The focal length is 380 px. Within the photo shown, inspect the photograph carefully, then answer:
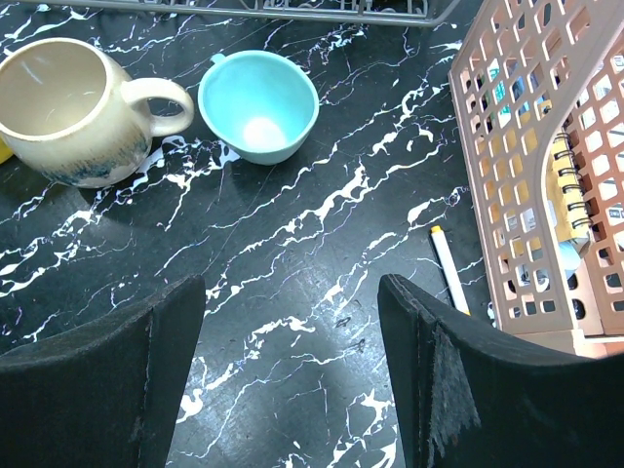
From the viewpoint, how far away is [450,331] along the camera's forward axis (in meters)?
0.087

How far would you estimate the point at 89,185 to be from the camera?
0.982 ft

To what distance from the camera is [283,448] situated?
0.278 metres

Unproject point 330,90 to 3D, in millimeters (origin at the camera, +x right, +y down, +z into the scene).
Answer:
(17, -141, 365)

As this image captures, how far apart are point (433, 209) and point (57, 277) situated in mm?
320

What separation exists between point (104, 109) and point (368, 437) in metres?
0.297

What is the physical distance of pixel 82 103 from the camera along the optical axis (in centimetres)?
31.5

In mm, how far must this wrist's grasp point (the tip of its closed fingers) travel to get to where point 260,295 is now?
166

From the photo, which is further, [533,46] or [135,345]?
[533,46]

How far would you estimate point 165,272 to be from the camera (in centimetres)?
31.4

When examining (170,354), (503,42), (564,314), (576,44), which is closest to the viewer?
(170,354)

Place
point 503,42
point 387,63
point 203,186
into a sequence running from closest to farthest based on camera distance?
point 503,42 → point 203,186 → point 387,63

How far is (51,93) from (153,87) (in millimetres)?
93

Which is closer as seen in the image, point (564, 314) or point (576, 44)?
point (576, 44)

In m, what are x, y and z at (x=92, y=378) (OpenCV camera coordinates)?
(-0.041, 0.026, 0.070)

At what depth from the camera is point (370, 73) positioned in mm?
371

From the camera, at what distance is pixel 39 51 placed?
274mm

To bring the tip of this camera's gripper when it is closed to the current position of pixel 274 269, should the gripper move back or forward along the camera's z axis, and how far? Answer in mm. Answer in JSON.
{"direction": "forward", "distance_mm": 166}

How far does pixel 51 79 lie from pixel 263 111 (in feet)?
0.541

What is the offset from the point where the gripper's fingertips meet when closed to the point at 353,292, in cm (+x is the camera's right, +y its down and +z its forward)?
(4.1, 2.7, 16.1)

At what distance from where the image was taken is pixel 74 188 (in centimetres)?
33.4

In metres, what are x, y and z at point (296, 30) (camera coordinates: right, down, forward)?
(-0.016, -0.209, 0.385)

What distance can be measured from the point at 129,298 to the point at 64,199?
11.0 centimetres

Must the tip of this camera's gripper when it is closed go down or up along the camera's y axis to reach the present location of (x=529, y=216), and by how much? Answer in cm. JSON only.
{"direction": "up", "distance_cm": 3.1}

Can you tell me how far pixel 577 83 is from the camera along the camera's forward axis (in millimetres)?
204

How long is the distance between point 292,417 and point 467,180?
24.6 centimetres

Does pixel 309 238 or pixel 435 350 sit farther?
pixel 309 238
